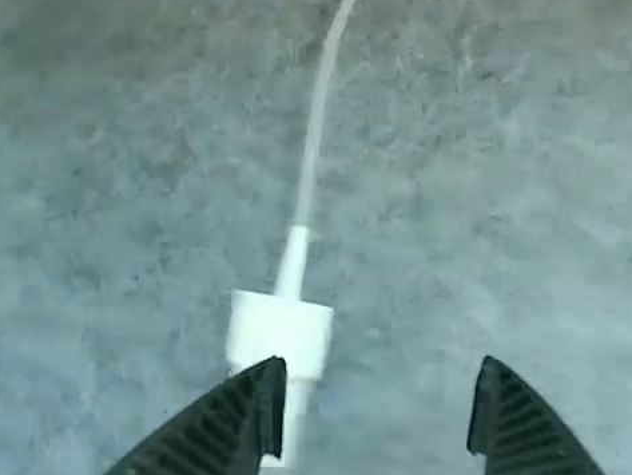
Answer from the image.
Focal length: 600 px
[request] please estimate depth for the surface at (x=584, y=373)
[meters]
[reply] I'd say 0.136 meters.
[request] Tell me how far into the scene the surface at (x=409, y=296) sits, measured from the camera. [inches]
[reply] 5.7 inches from the camera.
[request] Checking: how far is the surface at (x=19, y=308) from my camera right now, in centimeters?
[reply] Somewhere near 15.9 centimeters.
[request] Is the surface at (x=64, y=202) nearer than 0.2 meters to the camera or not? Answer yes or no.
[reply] Yes
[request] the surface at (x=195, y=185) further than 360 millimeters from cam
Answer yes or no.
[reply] No
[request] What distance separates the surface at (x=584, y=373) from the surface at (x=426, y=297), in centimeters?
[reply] 3.9 centimeters or so.
